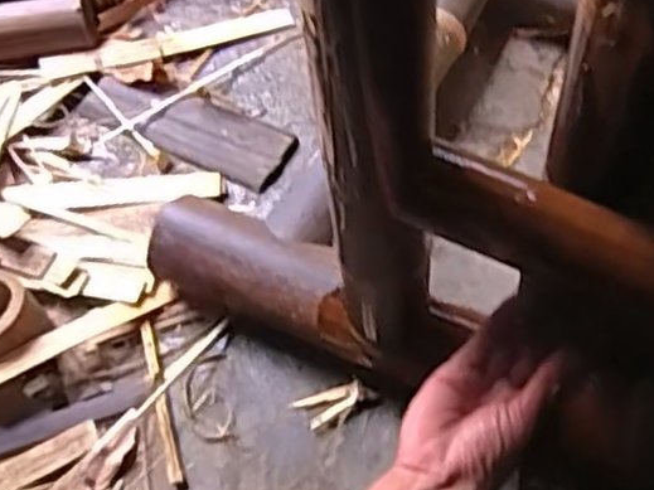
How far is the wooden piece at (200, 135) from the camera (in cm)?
87.9
